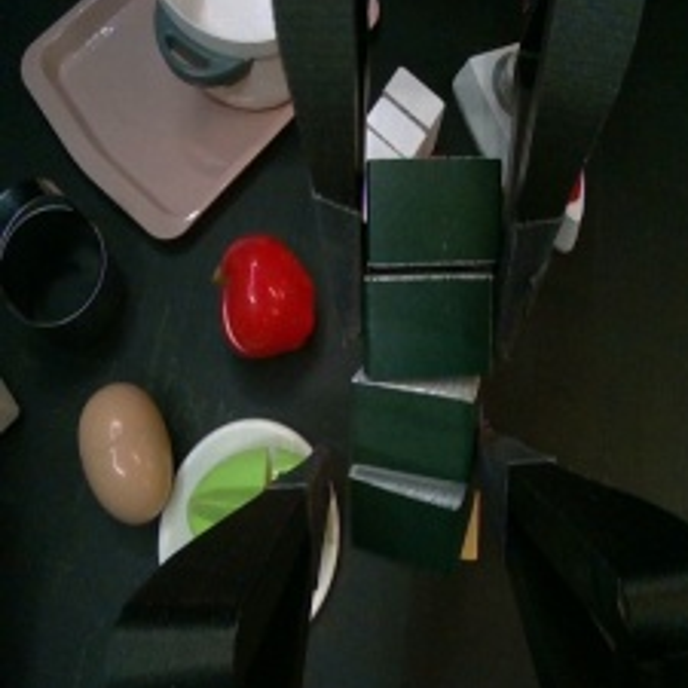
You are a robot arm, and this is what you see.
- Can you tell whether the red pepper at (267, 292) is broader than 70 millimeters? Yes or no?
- No.
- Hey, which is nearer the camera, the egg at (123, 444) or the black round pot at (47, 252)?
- The egg.
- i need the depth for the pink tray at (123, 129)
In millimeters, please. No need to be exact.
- 323 millimeters.
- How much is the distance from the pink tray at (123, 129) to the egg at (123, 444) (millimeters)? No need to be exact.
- 178 millimeters.
